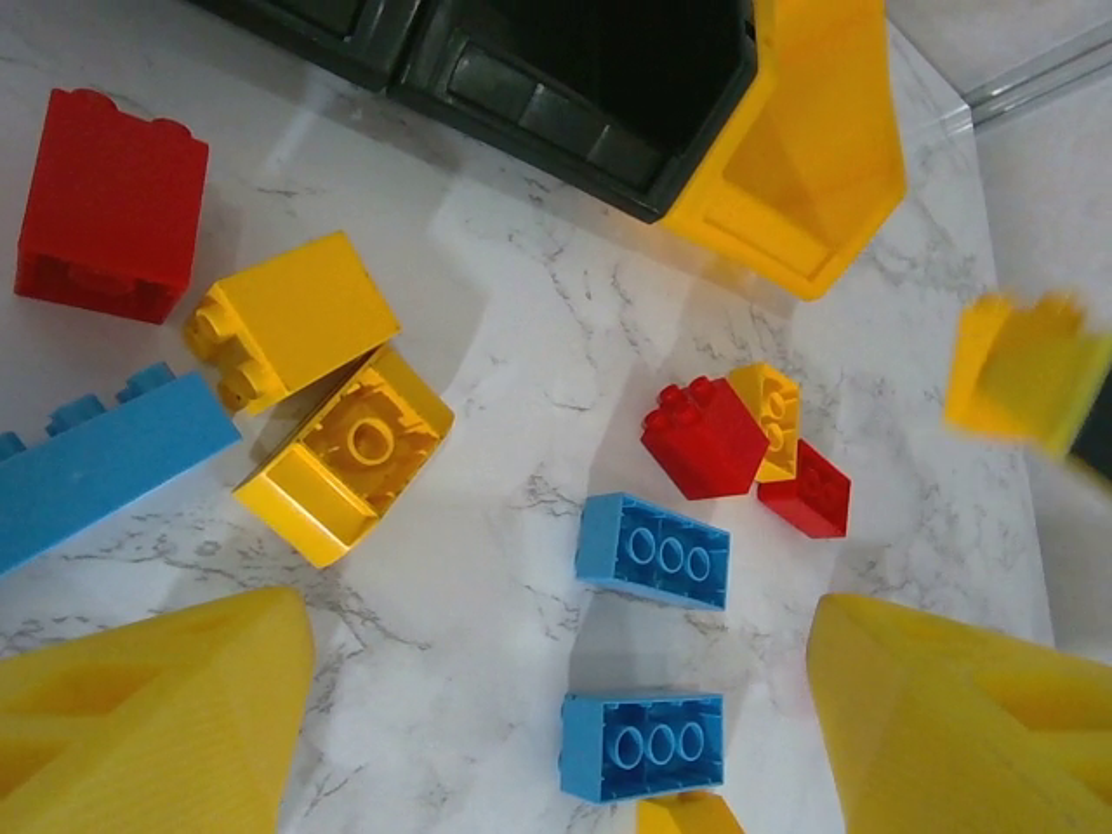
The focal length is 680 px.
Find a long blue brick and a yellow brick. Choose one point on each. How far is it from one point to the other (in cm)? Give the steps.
Long blue brick: pixel (101, 459), depth ≈ 13.9 cm
Yellow brick: pixel (296, 317), depth ≈ 17.1 cm
Offset in the image plane ≈ 4.4 cm
Depth offset = 17.1 - 13.9 = 3.2 cm
Total distance = √(offset in the image plane² + depth offset²) = √(4.4² + 3.2²) = 5.4 cm
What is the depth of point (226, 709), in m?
0.074
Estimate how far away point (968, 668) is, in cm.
7.0
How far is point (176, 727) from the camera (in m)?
0.064
